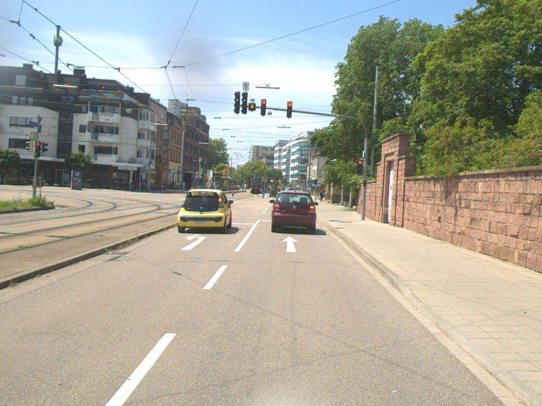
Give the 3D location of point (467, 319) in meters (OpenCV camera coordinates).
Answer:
(2.36, 1.34, 7.25)

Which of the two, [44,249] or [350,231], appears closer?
[44,249]

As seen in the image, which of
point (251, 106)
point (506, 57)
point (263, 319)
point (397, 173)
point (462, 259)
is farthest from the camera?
point (251, 106)

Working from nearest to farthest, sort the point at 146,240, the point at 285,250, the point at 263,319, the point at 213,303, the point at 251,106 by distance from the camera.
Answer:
the point at 263,319 → the point at 213,303 → the point at 285,250 → the point at 146,240 → the point at 251,106

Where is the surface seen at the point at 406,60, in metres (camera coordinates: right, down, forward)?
(9.66, -9.70, 42.96)

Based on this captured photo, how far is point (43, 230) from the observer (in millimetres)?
18375

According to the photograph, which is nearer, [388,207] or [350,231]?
[350,231]

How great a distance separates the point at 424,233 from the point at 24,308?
15.6 m

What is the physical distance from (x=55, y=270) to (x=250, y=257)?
4163mm

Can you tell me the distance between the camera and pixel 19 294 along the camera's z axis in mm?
8934

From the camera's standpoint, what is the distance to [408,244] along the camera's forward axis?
54.1 ft

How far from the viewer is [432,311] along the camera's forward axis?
7721mm

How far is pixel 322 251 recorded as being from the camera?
15.6m

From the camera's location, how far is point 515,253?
12.6 m

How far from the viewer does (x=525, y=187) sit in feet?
39.9

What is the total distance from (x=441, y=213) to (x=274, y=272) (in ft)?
29.6

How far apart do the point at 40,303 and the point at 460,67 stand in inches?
1000

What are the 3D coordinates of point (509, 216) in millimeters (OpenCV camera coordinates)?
(5183, 278, 13032)

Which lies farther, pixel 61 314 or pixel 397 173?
pixel 397 173

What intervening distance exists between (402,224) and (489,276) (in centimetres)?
1437

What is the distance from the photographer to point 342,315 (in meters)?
7.59

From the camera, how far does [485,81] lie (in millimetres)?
28536

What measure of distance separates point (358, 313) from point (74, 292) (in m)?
4.22
